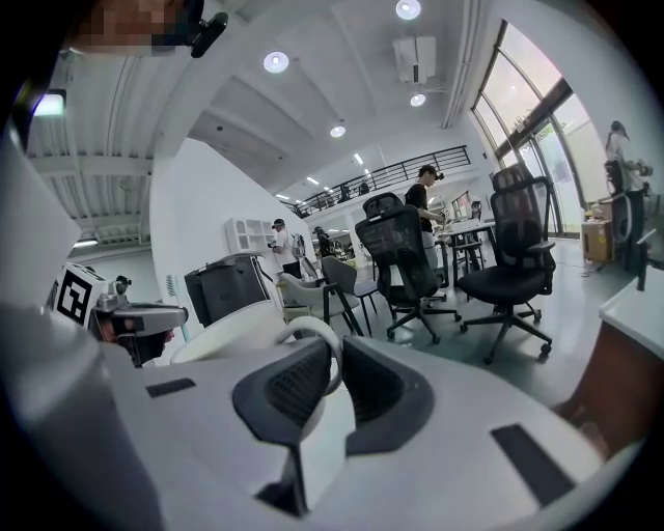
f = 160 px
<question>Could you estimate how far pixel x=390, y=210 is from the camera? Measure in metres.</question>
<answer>0.9 meters, roughly.</answer>
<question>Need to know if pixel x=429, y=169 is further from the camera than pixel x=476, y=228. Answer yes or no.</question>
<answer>Yes.</answer>
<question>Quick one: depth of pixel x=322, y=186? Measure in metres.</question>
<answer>Its depth is about 7.1 meters.</answer>
